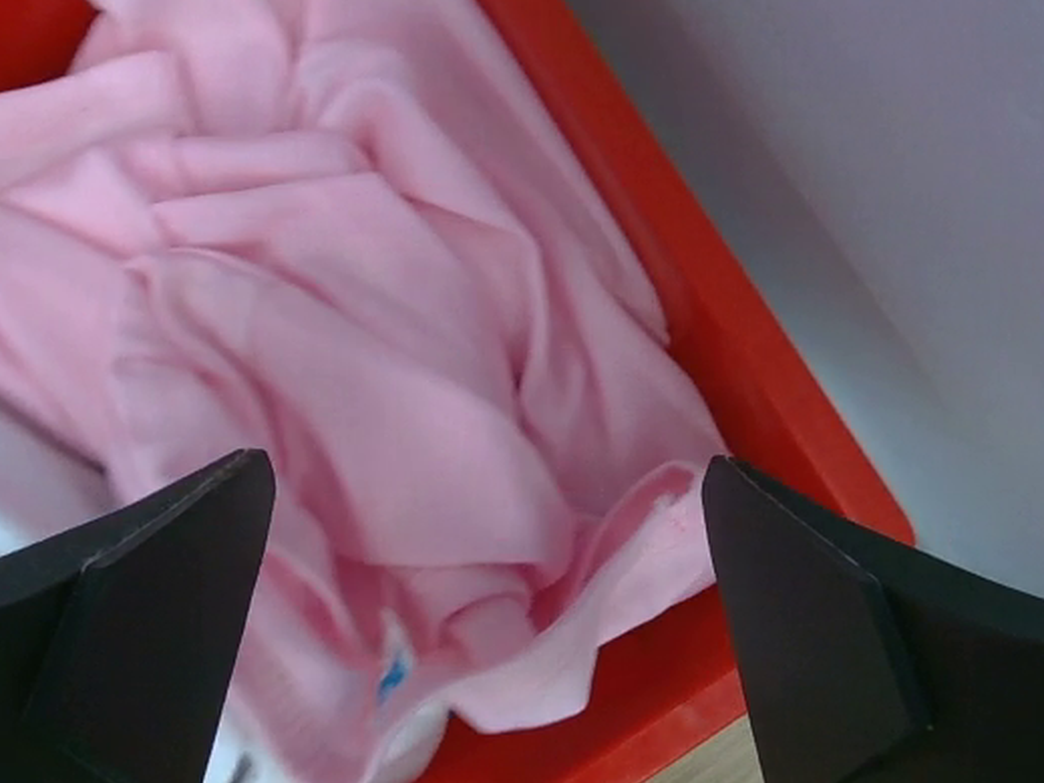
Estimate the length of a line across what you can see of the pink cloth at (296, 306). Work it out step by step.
Physical size: about 22.6 cm
Edge pixels: (82, 48), (592, 661)
Apparent size = sqrt((592 - 82)^2 + (661 - 48)^2) = 797 px
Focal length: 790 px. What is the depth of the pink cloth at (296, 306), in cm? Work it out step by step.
Distance from the camera = focal length * physical size / apparent size = 790 * 22.6 / 797 = 22.4 cm
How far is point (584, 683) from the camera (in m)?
0.20
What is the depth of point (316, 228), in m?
0.22
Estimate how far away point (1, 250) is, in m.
0.21
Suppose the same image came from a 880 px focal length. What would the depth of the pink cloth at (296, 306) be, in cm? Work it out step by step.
Distance from the camera = focal length * physical size / apparent size = 880 * 22.6 / 797 = 25.0 cm
